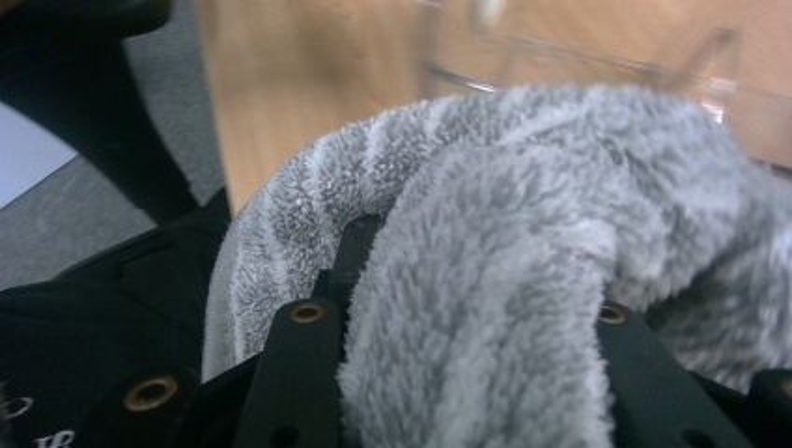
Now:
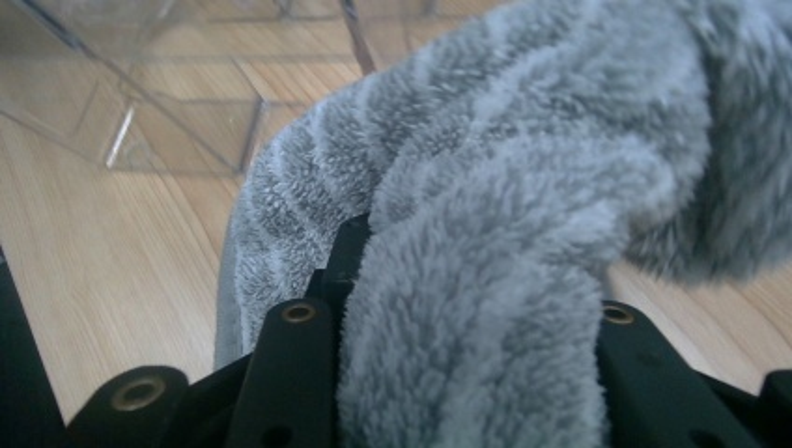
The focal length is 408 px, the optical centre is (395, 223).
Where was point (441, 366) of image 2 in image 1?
moved
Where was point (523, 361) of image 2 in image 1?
moved
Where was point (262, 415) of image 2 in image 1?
on the gripper
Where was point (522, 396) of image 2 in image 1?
moved
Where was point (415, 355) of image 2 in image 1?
moved
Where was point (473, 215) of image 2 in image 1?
moved
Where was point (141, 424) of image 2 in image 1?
on the gripper
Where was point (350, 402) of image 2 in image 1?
moved
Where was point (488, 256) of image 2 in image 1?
moved
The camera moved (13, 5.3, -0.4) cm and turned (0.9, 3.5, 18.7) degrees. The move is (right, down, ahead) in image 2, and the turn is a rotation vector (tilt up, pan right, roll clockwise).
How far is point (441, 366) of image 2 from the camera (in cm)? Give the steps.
Same point in image 1: it moved, so can't triangulate
Depth by eye ~ 6.2 cm
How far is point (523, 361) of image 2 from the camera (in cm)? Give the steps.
Same point in image 1: it moved, so can't triangulate
Depth by eye ~ 6.1 cm
